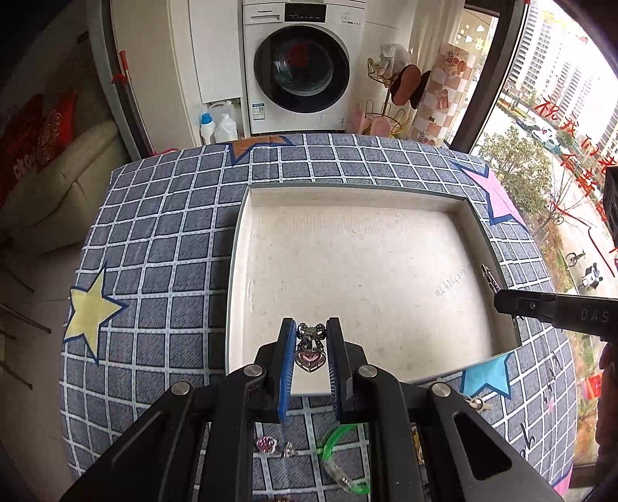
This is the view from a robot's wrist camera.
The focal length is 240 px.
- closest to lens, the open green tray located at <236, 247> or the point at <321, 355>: The point at <321, 355>.
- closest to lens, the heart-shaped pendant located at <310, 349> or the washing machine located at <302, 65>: The heart-shaped pendant.
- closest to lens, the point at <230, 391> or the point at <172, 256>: The point at <230, 391>.
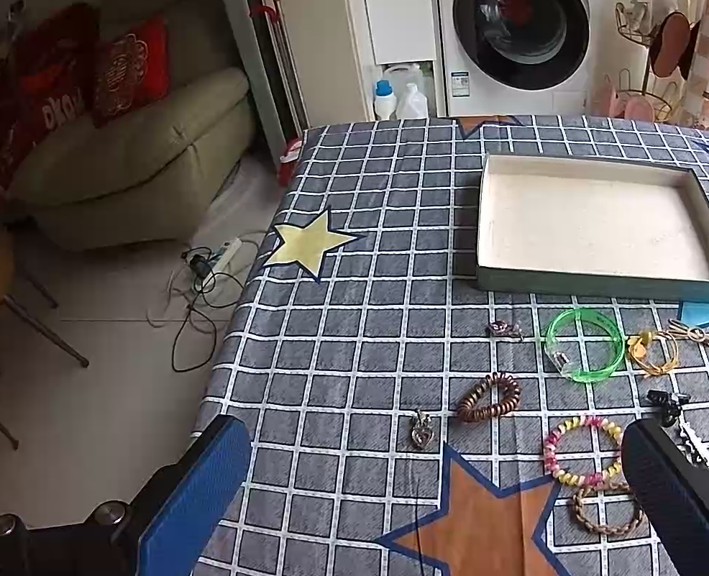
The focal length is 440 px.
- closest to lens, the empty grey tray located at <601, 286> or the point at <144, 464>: The empty grey tray located at <601, 286>.
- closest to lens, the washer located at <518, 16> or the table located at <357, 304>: The table.
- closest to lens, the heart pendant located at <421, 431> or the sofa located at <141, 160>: The heart pendant.
